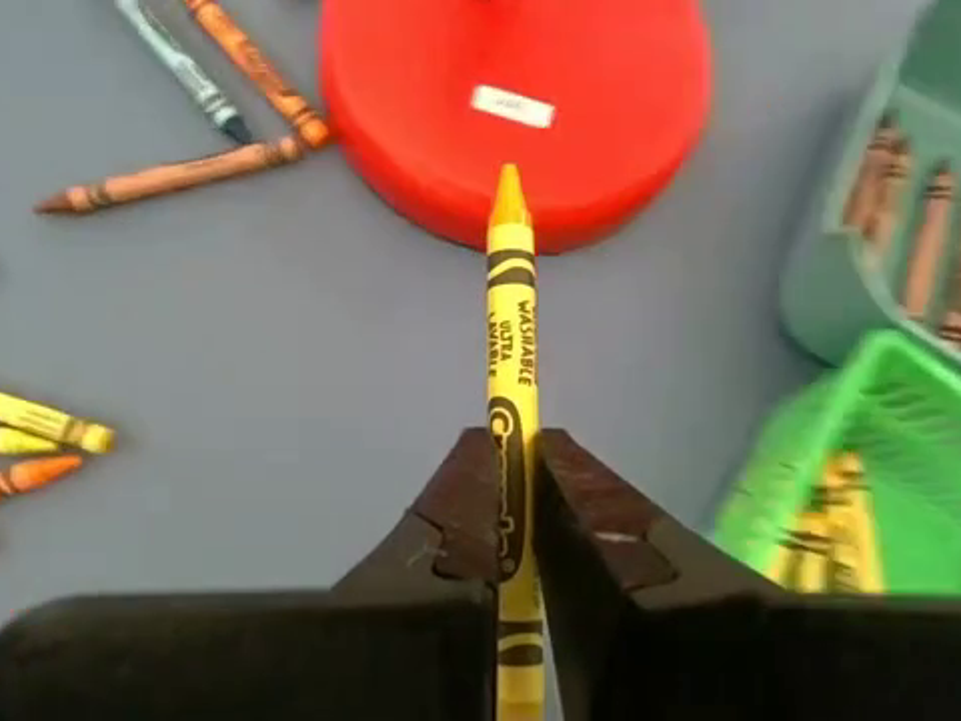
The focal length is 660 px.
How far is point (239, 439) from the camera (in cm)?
21.3
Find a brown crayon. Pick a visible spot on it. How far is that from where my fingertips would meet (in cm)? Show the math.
Where the fingertips would meet: pixel (520, 473), depth ≈ 10.9 cm
Brown crayon: pixel (167, 179), depth ≈ 22.3 cm
Ahead = object depth - fingertip depth = 22.3 - 10.9 = 11.4 cm
Right of the fingertips ≈ -11.0 cm
Down from the fingertips ≈ -8.1 cm
Total distance = sqrt(ahead^2 + right^2 + down^2) = sqrt(11.4^2 + (-11.0)^2 + (-8.1)^2) = 17.8 cm
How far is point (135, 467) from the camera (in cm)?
20.7
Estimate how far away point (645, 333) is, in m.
0.240
